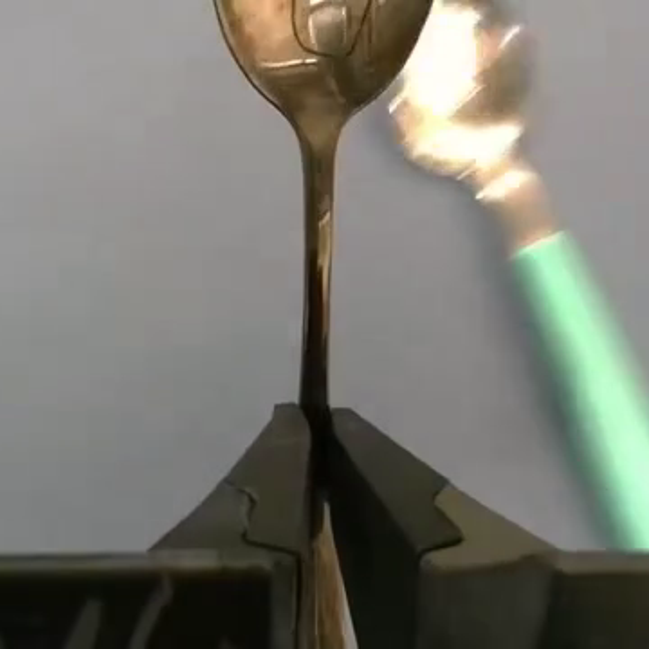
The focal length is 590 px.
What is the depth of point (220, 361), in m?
0.168
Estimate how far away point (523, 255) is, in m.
0.168
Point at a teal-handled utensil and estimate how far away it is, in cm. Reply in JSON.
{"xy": [462, 83], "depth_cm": 17.1}
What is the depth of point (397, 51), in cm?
9.4
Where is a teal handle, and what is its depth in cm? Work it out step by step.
Position in the image: (626, 442)
Endpoints: (569, 423), (646, 387)
Size in the image = √((646 − 569)² + (423 − 387)²) = 85 px
Actual size ≈ 2.4 cm
Distance from the camera = focal length × actual size ÷ size in the image = 590 × 2.4 ÷ 85 = 16.7 cm
